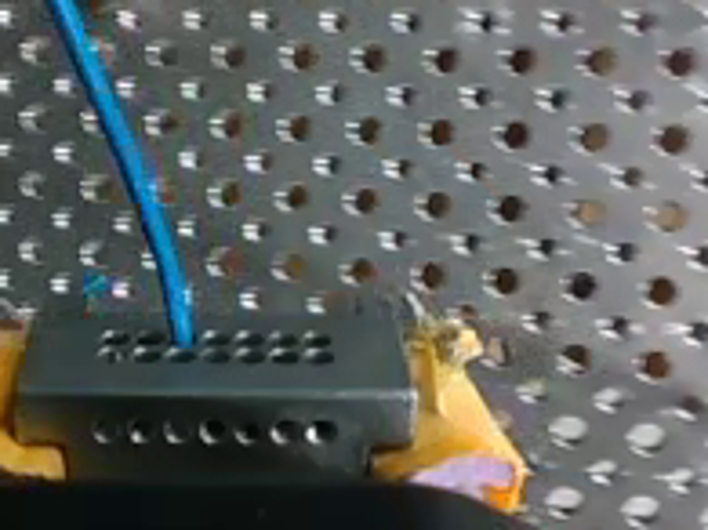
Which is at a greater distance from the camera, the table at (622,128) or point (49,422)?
The table at (622,128), I'd say.
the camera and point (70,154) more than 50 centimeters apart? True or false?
false
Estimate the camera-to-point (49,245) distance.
That's 34.5 centimeters.
